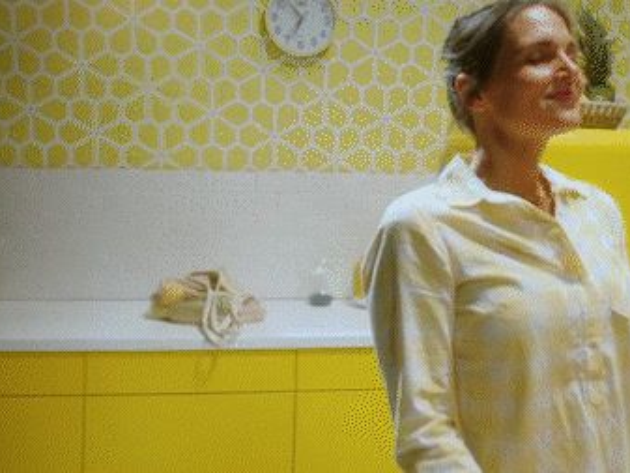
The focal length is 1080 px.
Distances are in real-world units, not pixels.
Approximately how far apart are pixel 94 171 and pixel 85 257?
0.94ft

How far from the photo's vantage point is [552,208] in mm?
1390

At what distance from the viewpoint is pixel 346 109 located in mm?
3677

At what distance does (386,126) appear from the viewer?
3.70 m

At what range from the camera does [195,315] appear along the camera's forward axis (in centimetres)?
310

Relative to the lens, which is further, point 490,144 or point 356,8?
point 356,8

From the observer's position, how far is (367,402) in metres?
3.01

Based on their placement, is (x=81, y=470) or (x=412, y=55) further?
(x=412, y=55)

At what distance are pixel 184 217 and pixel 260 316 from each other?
604mm

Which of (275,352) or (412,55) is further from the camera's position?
(412,55)

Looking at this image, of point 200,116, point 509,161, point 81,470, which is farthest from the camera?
point 200,116

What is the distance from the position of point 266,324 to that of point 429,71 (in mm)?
1138

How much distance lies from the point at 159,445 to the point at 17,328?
513 mm

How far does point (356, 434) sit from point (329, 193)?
0.97 meters

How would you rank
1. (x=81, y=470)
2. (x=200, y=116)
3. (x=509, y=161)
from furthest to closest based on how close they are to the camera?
(x=200, y=116) > (x=81, y=470) > (x=509, y=161)

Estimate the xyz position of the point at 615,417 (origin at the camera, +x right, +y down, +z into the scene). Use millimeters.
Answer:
(376, 227, 1325)

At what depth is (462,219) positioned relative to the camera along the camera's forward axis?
1.25 metres

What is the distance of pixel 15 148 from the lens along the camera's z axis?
3545mm

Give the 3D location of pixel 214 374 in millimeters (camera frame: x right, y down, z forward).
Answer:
(-272, 375, 2951)

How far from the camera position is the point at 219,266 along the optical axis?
365cm

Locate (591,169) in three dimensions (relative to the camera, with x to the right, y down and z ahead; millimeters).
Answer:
(729, -177, 2801)

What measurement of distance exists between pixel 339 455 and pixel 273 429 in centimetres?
20

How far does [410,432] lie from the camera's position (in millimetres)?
1148
